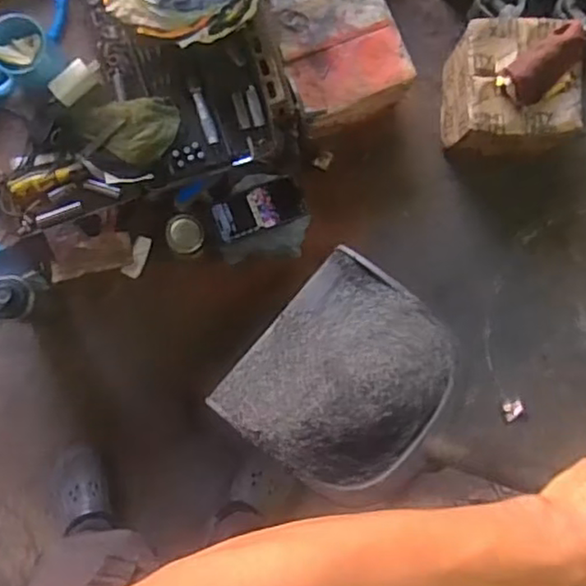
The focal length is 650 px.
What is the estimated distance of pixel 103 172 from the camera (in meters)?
0.92

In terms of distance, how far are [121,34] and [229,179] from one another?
0.31m

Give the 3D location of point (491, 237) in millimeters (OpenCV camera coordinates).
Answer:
(405, -116, 1370)

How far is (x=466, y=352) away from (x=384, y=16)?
2.137 ft

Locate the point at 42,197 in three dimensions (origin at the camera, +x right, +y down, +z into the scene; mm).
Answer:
(-360, -137, 913)

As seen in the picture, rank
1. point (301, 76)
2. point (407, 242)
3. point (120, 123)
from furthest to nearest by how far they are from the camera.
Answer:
point (407, 242) > point (301, 76) > point (120, 123)

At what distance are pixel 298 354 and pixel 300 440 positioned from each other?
0.11m

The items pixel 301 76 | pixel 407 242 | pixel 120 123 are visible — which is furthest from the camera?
pixel 407 242

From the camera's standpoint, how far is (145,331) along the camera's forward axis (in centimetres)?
126.4

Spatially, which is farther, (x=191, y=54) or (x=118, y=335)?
(x=118, y=335)

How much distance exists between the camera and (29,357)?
1262 millimetres

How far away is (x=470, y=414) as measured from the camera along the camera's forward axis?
51.19 inches

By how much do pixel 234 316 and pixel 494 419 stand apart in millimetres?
545

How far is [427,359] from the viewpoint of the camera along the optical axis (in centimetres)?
80.7

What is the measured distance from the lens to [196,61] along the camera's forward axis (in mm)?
918

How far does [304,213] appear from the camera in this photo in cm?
112.2

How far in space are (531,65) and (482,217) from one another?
33.1cm

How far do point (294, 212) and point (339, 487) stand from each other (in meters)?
0.52

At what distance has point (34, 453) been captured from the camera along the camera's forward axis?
4.082ft

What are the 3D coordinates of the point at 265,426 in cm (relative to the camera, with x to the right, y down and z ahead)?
(-3.3, 15.6, 77.1)

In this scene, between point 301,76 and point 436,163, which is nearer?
point 301,76

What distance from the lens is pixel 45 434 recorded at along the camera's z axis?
4.091ft
